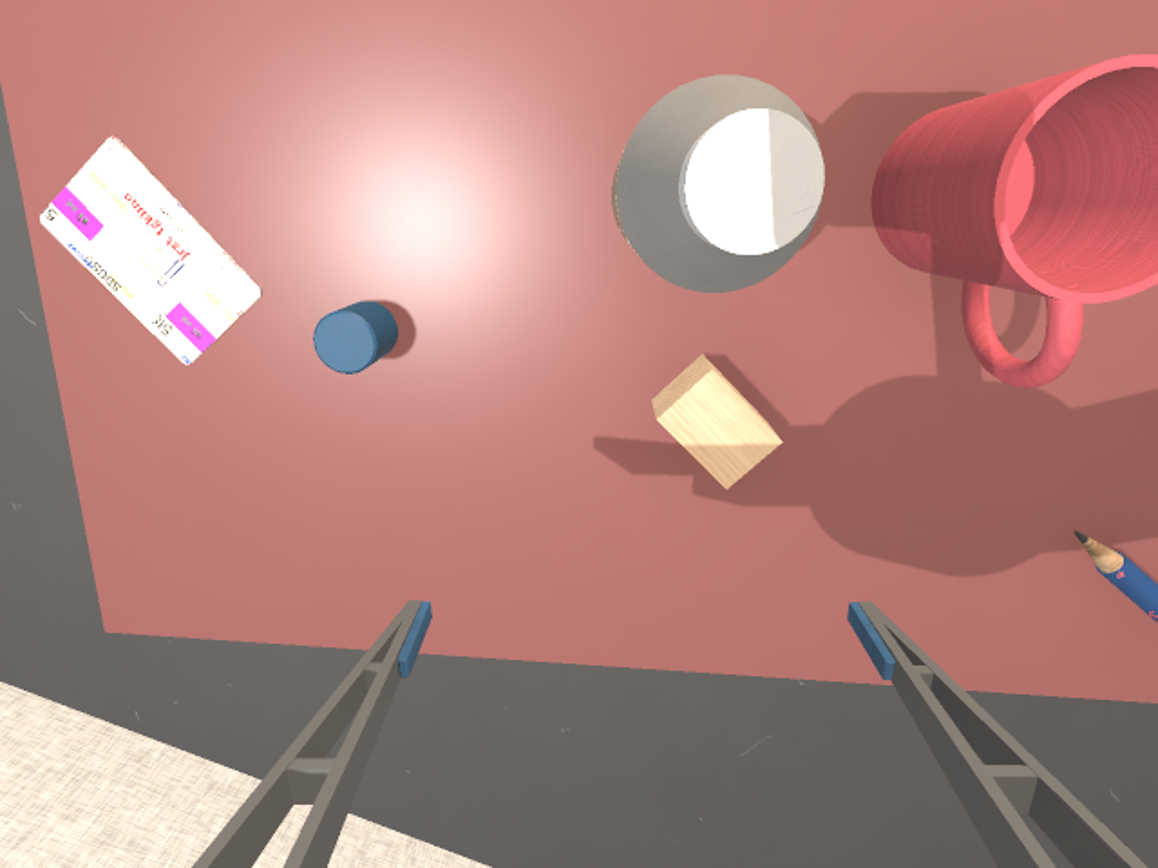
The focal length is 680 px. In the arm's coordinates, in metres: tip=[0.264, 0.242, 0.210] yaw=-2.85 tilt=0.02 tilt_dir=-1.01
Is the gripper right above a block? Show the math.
Block: at (713, 422)
Where the gripper would land: (621, 427)
Gap right in the image ≈ 0.039 m
Gap up in the image ≈ 0.011 m
Image right, in the arm's axes = (cos(yaw), sin(yaw)) = (cos(-2.85), sin(-2.85)) = (-0.958, -0.287)
Image up, in the arm's axes = (-sin(yaw), cos(yaw)) = (0.287, -0.958)
Move = gap right * image right + gap up * image up = 0.039 * (-0.958, -0.287) + 0.011 * (0.287, -0.958) = (-0.034, -0.022) m
Target = tip + move = (0.264, 0.242) + (-0.034, -0.022) = (0.230, 0.220) m
Distance to move = sqrt((-0.034)^2 + (-0.022)^2) = 0.040 m
Lined up (within 0.02 m)? 0.040 >= 0.02, so no
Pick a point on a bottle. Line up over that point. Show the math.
Bottle: at (721, 185)
Where the gripper would land: (621, 427)
Gap right in the image ≈ 0.017 m
Gap up in the image ≈ 0.102 m
Image right, in the arm's axes = (cos(yaw), sin(yaw)) = (cos(-2.85), sin(-2.85)) = (-0.958, -0.287)
Image up, in the arm's axes = (-sin(yaw), cos(yaw)) = (0.287, -0.958)
Move = gap right * image right + gap up * image up = 0.017 * (-0.958, -0.287) + 0.102 * (0.287, -0.958) = (0.013, -0.103) m
Target = tip + move = (0.264, 0.242) + (0.013, -0.103) = (0.277, 0.139) m
Distance to move = sqrt(0.013^2 + (-0.103)^2) = 0.104 m
Lined up already (within 0.02 m)? 0.104 >= 0.02, so no
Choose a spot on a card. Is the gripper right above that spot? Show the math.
Card: at (149, 252)
Where the gripper would land: (621, 427)
Gap right in the image ≈ -0.209 m
Gap up in the image ≈ 0.083 m
Image right, in the arm's axes = (cos(yaw), sin(yaw)) = (cos(-2.85), sin(-2.85)) = (-0.958, -0.287)
Image up, in the arm's axes = (-sin(yaw), cos(yaw)) = (0.287, -0.958)
Move = gap right * image right + gap up * image up = -0.209 * (-0.958, -0.287) + 0.083 * (0.287, -0.958) = (0.224, -0.020) m
Target = tip + move = (0.264, 0.242) + (0.224, -0.020) = (0.488, 0.222) m
Distance to move = sqrt(0.224^2 + (-0.020)^2) = 0.225 m
Lined up (within 0.02 m)? 0.225 >= 0.02, so no
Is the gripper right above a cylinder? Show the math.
Cylinder: at (355, 337)
Where the gripper would land: (621, 427)
Gap right in the image ≈ -0.109 m
Gap up in the image ≈ 0.050 m
Image right, in the arm's axes = (cos(yaw), sin(yaw)) = (cos(-2.85), sin(-2.85)) = (-0.958, -0.287)
Image up, in the arm's axes = (-sin(yaw), cos(yaw)) = (0.287, -0.958)
Move = gap right * image right + gap up * image up = -0.109 * (-0.958, -0.287) + 0.050 * (0.287, -0.958) = (0.119, -0.017) m
Target = tip + move = (0.264, 0.242) + (0.119, -0.017) = (0.383, 0.225) m
Distance to move = sqrt(0.119^2 + (-0.017)^2) = 0.120 m
Lined up (within 0.02 m)? 0.120 >= 0.02, so no
